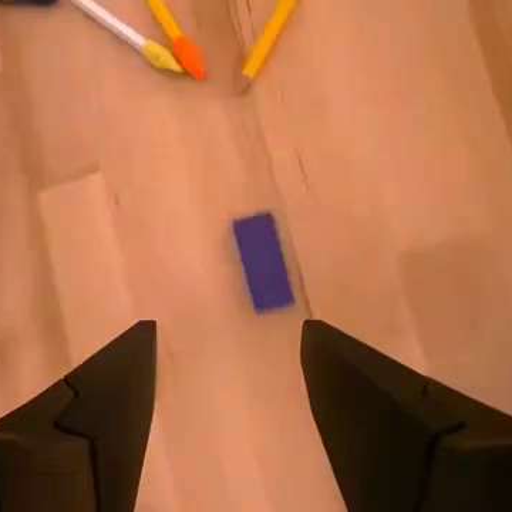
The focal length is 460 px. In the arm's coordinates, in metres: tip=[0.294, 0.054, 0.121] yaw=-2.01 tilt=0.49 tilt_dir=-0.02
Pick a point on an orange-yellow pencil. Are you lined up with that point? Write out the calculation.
Orange-yellow pencil: at (188, 54)
Where the gripper would land: (268, 315)
Error right in the picture ≈ -0.040 m
Error up in the picture ≈ 0.136 m
Picture right, in the arm's axes = (cos(yaw), sin(yaw)) = (cos(-2.01), sin(-2.01)) = (-0.425, -0.905)
Picture up, in the arm's axes = (-sin(yaw), cos(yaw)) = (0.905, -0.425)
Move = error right × picture right + error up × picture up = -0.040 × (-0.425, -0.905) + 0.136 × (0.905, -0.425) = (0.140, -0.022) m
Goal = tip + move = (0.294, 0.054) + (0.140, -0.022) = (0.434, 0.032) m
Length of the move = √(0.140² + (-0.022)²) = 0.142 m
Lined up (within 0.02 m)? 0.142 ≥ 0.02, so no
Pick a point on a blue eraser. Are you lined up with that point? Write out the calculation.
Blue eraser: at (255, 228)
Where the gripper would land: (268, 315)
Error right in the picture ≈ -0.006 m
Error up in the picture ≈ 0.044 m
Picture right, in the arm's axes = (cos(yaw), sin(yaw)) = (cos(-2.01), sin(-2.01)) = (-0.425, -0.905)
Picture up, in the arm's axes = (-sin(yaw), cos(yaw)) = (0.905, -0.425)
Move = error right × picture right + error up × picture up = -0.006 × (-0.425, -0.905) + 0.044 × (0.905, -0.425) = (0.042, -0.013) m
Goal = tip + move = (0.294, 0.054) + (0.042, -0.013) = (0.336, 0.041) m
Length of the move = √(0.042² + (-0.013)²) = 0.044 m
Lined up (within 0.02 m)? 0.044 ≥ 0.02, so no
